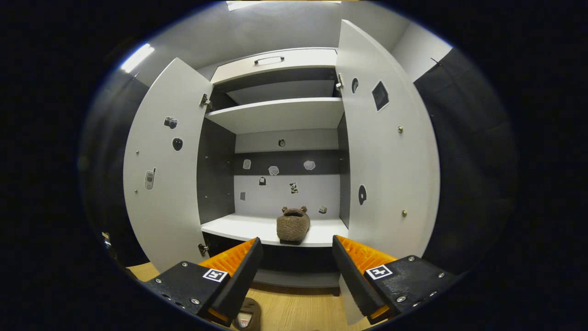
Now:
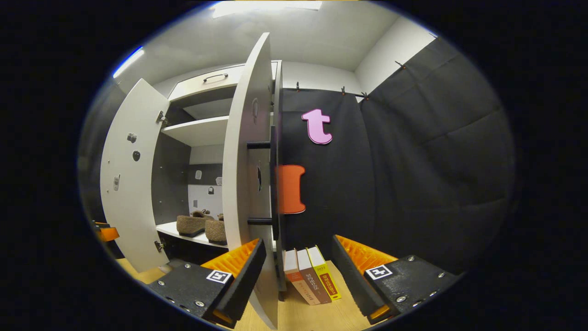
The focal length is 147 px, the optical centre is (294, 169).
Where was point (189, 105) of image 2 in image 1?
[234, 89]
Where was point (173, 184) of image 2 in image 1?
[219, 175]
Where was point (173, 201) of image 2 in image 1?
[219, 194]
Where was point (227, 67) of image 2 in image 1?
[279, 50]
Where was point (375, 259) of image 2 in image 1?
on the gripper
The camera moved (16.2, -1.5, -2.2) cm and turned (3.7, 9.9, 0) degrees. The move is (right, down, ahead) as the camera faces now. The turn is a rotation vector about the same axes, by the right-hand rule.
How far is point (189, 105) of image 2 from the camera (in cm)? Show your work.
Same point in image 1: (234, 89)
Lens distortion: too large to triangulate
Depth ≈ 49.4 cm
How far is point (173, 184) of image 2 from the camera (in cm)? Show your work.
Same point in image 1: (219, 175)
Lens distortion: too large to triangulate
Depth ≈ 51.3 cm
